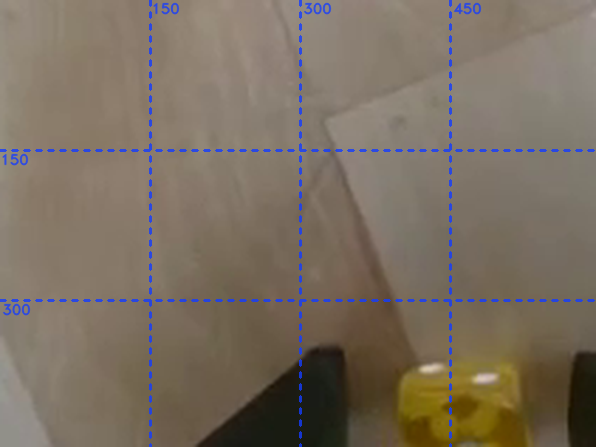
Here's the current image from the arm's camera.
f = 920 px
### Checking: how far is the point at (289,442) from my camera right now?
about 7.9 centimetres

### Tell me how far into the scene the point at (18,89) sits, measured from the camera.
about 10.9 centimetres

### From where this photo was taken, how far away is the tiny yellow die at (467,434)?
about 9.8 centimetres

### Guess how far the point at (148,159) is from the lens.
about 10.8 centimetres

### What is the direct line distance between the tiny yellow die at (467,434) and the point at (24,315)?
about 5.4 centimetres

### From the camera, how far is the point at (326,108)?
about 10.3 centimetres

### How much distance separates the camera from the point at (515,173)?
about 10.0 centimetres

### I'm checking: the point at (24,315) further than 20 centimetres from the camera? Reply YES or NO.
NO

